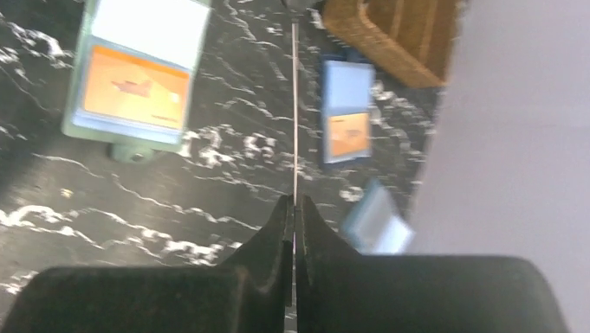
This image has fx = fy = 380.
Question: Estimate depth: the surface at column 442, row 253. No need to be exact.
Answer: 25 in

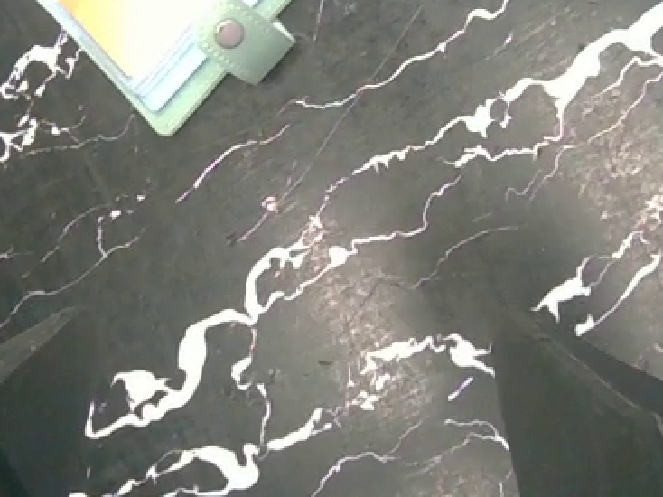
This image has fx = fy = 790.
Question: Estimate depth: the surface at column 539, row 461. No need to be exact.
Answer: 5 in

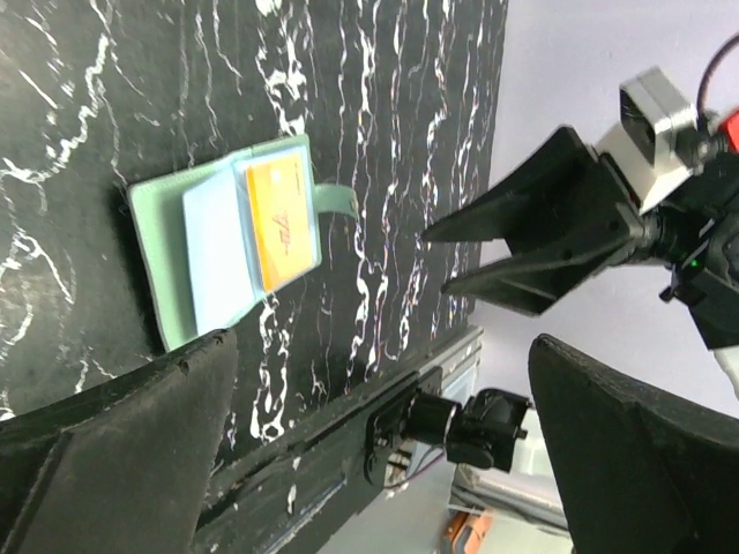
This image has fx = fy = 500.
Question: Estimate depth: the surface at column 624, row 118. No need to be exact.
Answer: 12 in

